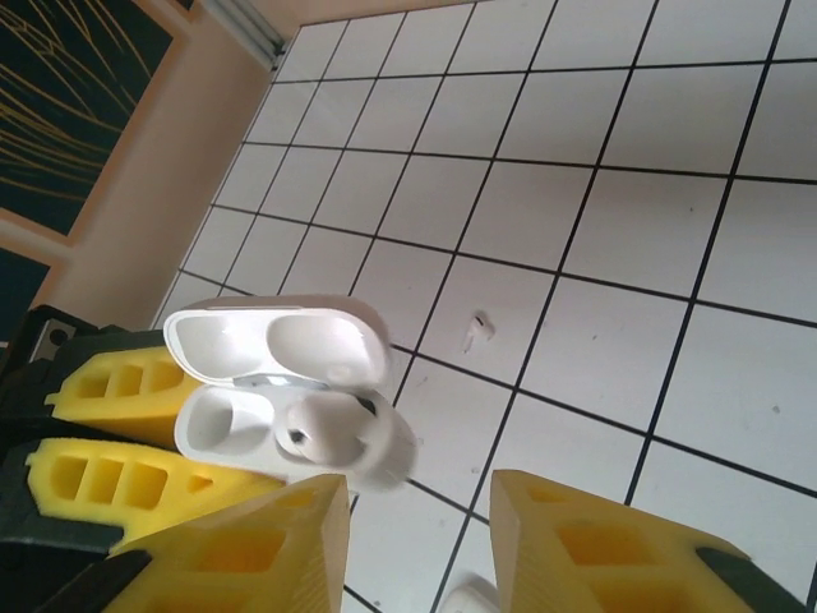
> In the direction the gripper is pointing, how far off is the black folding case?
not visible
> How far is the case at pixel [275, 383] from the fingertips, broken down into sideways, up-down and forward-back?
1.4 inches left, 0.1 inches up and 1.3 inches forward
